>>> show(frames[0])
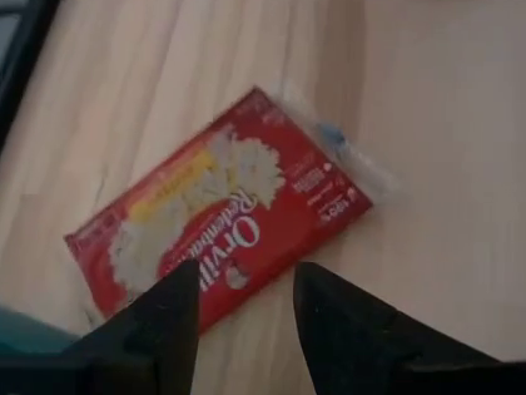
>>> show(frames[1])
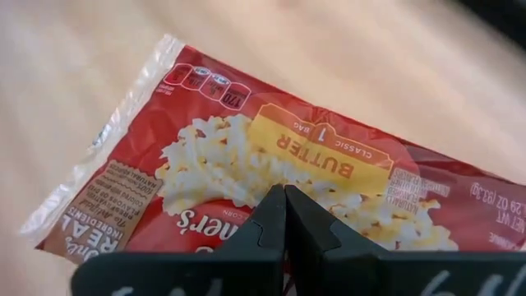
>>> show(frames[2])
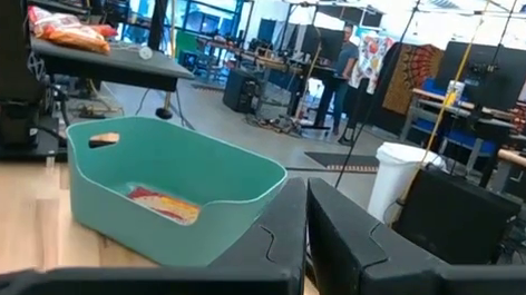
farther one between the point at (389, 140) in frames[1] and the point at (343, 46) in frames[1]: point at (343, 46) in frames[1]
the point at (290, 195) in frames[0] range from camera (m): 0.224
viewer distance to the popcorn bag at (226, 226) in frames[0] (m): 0.226
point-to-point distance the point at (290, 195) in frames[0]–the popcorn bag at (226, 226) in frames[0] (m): 0.040
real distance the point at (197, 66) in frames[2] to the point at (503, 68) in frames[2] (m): 3.824
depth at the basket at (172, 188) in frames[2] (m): 0.615
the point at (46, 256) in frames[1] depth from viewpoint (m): 0.110
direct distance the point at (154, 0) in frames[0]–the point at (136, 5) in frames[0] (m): 0.018
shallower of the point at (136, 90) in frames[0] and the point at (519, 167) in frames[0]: point at (519, 167) in frames[0]
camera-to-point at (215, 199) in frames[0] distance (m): 0.233
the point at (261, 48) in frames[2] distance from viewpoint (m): 4.965
